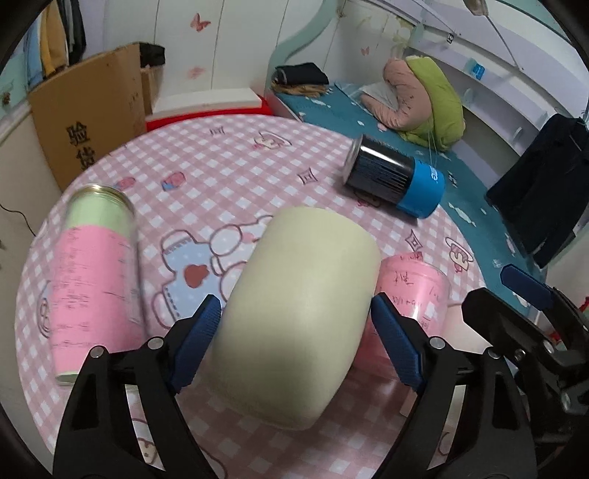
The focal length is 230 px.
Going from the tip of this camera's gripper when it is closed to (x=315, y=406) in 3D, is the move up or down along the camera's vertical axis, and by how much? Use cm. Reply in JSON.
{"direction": "down", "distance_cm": 3.9}

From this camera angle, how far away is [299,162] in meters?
0.27

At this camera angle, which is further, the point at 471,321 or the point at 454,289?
the point at 454,289

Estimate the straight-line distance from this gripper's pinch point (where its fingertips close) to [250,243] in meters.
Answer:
0.07

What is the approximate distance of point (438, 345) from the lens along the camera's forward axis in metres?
0.07

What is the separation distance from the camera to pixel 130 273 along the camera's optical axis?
113 millimetres

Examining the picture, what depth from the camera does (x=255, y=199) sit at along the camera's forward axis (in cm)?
22.0

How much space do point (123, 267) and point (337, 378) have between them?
0.443 feet

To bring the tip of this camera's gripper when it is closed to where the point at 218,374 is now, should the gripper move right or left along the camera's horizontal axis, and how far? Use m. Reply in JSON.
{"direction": "left", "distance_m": 0.033}

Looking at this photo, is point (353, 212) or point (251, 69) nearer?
point (353, 212)

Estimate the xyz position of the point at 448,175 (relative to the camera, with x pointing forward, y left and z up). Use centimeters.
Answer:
(103.1, -86.4, 34.9)

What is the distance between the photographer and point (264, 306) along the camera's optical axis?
0.09 metres

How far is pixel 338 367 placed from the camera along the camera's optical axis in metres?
0.09

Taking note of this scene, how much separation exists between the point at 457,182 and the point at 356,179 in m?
1.20

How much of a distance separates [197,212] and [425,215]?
9.55 inches

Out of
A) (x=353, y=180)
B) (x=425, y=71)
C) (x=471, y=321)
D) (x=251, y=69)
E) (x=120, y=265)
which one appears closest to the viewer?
(x=471, y=321)

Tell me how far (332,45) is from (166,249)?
1.76 meters

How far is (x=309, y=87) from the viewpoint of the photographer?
1.17 metres

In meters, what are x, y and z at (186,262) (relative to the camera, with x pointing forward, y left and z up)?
(0.166, 0.087, -0.020)

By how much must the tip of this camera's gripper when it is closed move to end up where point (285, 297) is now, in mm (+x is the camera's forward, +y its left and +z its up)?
(-38, 4, 10)

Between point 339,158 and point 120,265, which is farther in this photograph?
point 339,158

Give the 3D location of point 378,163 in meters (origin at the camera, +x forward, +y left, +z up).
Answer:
(0.210, -0.084, 0.074)

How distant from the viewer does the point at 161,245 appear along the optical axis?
0.17 metres

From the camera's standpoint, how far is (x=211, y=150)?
25.7cm

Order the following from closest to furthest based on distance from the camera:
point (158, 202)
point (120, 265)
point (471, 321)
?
point (471, 321), point (120, 265), point (158, 202)

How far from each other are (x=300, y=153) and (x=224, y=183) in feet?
0.38

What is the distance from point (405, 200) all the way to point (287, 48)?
151.4 cm
